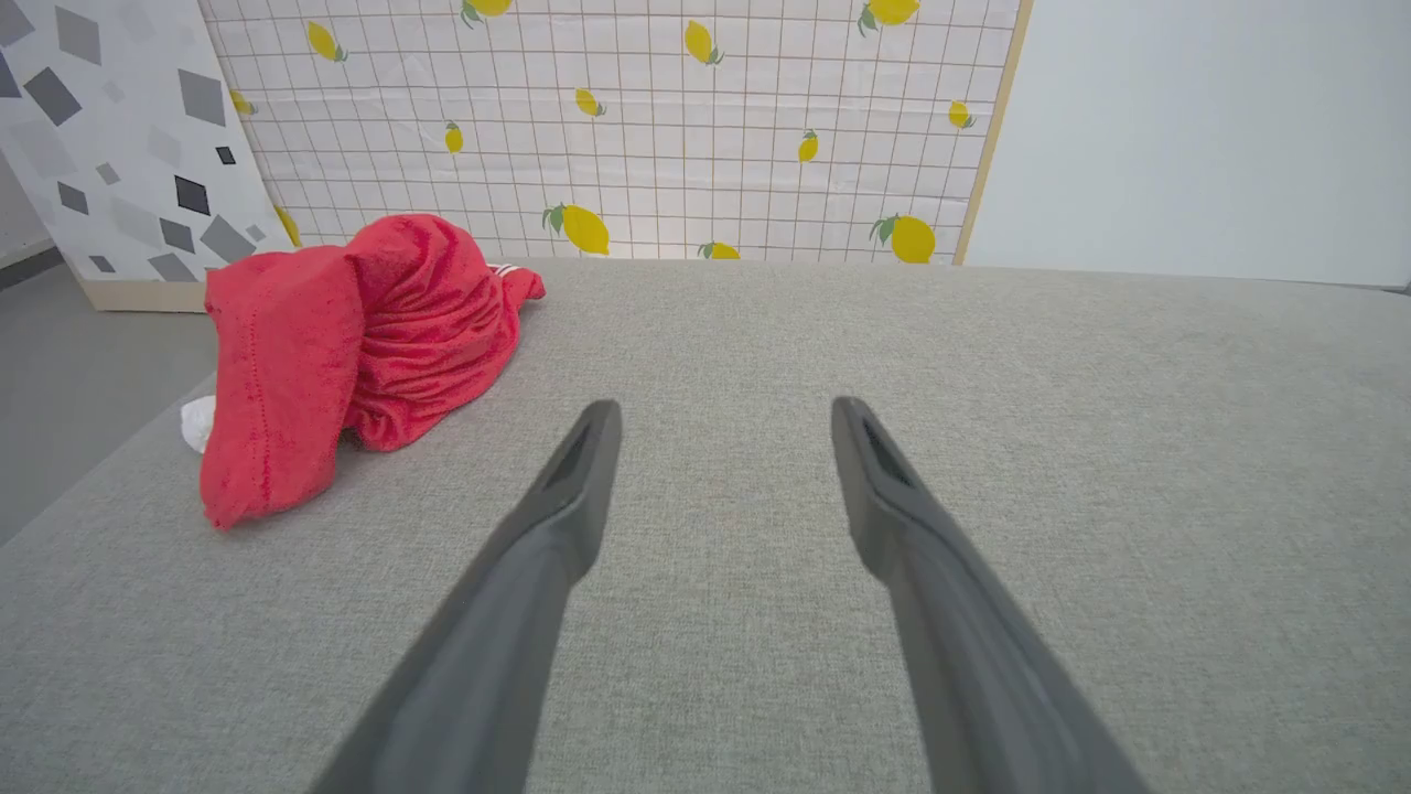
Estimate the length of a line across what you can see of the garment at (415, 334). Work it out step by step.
True span ≈ 19.0 cm
Edge pixels: (216, 399), (542, 294)
Span in pixels = √((542 − 216)² + (399 − 294)²) = 342 px
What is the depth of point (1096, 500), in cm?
23.6
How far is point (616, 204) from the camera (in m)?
0.945
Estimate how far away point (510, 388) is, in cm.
30.2
